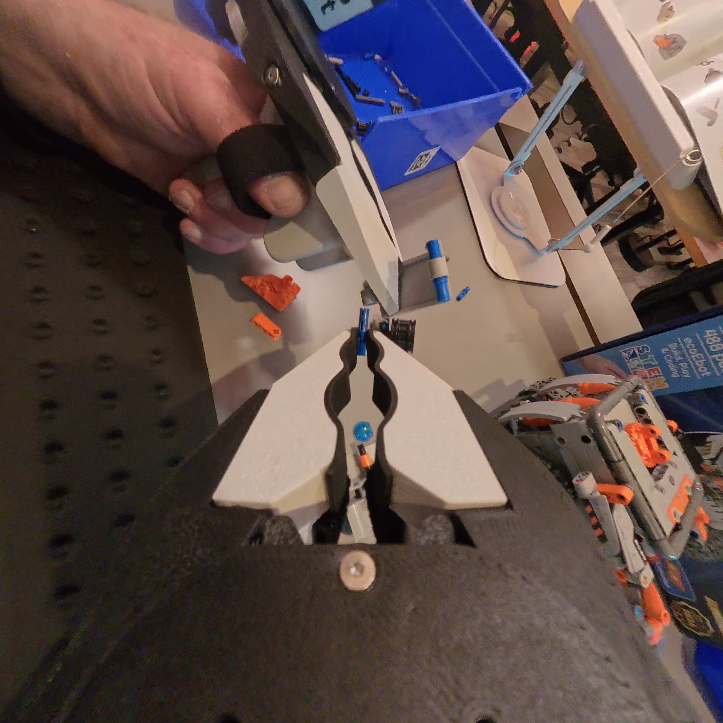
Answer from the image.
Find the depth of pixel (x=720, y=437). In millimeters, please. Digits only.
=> 274
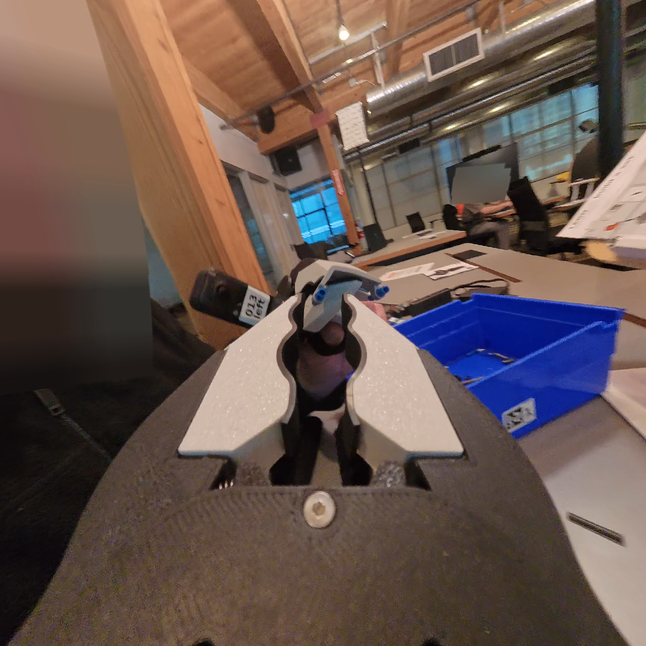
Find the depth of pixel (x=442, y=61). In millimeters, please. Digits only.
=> 3424
